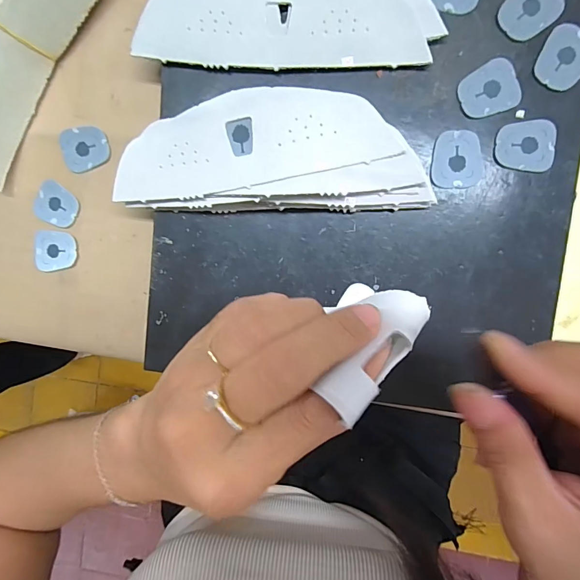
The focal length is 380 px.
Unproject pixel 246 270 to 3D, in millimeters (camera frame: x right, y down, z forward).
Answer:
(-33, -16, 288)

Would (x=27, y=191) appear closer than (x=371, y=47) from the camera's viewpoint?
No

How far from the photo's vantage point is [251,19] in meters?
0.256

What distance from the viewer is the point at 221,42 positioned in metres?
0.259

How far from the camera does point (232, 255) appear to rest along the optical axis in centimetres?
28.7

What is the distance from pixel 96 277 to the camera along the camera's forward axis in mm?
321

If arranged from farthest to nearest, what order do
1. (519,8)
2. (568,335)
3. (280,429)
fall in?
(568,335) → (519,8) → (280,429)

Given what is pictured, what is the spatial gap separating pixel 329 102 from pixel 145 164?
13.1 cm

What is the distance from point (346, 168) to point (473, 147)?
3.70 inches

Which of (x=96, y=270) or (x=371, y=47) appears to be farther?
(x=96, y=270)

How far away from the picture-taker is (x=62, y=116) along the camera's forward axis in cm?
30.4

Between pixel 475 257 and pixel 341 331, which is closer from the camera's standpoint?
pixel 341 331

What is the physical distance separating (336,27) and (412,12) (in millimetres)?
50

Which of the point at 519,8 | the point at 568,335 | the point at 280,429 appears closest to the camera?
the point at 280,429

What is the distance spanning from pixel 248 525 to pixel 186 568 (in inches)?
3.54

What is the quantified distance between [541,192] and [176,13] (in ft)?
0.930

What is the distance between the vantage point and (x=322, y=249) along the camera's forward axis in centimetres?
28.1

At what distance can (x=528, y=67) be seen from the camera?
25.2 cm

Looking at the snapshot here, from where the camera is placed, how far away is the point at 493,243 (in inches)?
10.62

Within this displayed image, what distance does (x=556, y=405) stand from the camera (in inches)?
5.13

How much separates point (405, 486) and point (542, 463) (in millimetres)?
221

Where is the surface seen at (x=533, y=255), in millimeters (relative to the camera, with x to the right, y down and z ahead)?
(171, -25, 267)

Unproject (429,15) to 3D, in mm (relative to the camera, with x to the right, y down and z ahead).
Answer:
(92, -181, 245)
